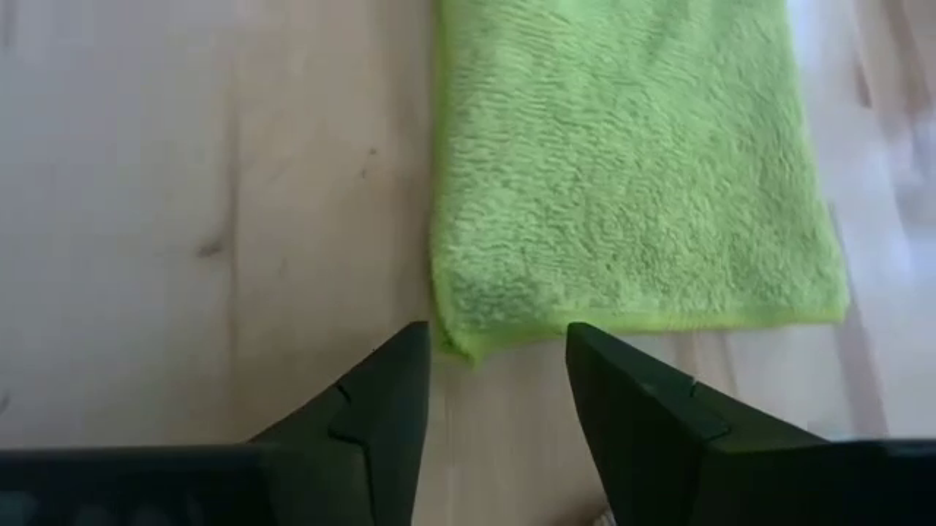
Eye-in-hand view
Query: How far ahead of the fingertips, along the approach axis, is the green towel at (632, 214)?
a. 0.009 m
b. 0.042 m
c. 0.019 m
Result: b. 0.042 m
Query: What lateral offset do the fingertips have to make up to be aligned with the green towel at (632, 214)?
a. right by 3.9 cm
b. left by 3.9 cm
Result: a. right by 3.9 cm
